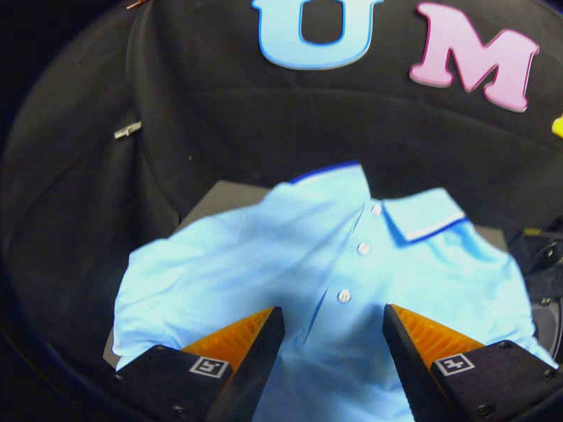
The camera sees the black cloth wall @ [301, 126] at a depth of 0.630 m.
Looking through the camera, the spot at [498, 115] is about 0.374 m away.
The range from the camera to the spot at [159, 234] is 0.926 m.
